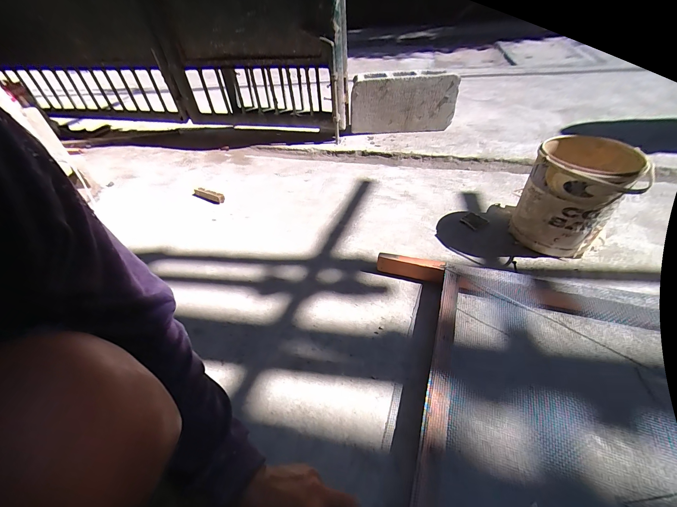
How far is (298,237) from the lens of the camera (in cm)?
76.3

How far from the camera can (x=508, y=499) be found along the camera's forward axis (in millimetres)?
350

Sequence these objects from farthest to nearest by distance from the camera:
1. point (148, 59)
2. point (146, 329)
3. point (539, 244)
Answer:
point (148, 59) > point (539, 244) > point (146, 329)

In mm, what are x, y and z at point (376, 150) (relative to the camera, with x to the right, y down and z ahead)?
(146, -392, 1101)

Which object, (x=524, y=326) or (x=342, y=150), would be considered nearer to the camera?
(x=524, y=326)

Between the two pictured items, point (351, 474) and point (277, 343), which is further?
point (277, 343)

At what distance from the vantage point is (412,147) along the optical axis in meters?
1.088

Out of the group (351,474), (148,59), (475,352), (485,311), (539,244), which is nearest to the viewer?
(351,474)

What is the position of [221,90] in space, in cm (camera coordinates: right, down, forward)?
(-48.6, -68.0, 120.0)

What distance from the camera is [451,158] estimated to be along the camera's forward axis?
103.5 centimetres

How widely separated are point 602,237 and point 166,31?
56.55 inches

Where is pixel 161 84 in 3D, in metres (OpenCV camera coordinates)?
(-0.739, -0.708, 1.207)

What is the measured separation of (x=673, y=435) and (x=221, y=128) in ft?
5.024

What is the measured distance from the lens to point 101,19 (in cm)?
104.5

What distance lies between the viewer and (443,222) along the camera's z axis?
765 millimetres

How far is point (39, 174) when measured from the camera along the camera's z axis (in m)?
0.187

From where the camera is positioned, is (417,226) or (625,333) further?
(417,226)

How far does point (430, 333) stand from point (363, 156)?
795 millimetres

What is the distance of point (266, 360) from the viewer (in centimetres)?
51.6

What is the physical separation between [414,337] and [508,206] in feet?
1.665

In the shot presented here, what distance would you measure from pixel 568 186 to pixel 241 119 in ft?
3.757

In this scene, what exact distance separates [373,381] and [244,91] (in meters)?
1.365

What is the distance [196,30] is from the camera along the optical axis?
97.7 cm
